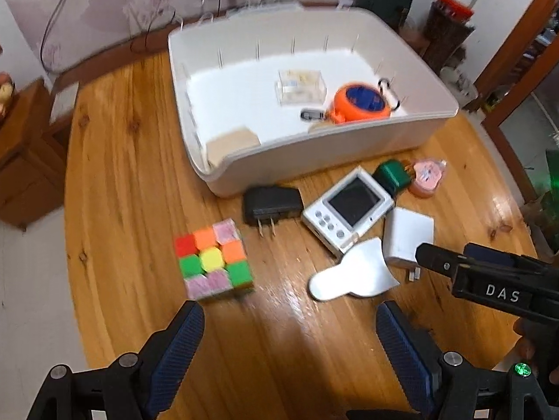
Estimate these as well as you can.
Question: With a horizontal ruler's zero at the left edge of the photo, which has the smaller reading, the white gadget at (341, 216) or the multicoloured puzzle cube at (213, 259)?
Answer: the multicoloured puzzle cube

Question: Moving the center of a region of interest from the white gadget over to the multicoloured puzzle cube at (213, 259), is the horizontal move to the left or right?
Answer: left

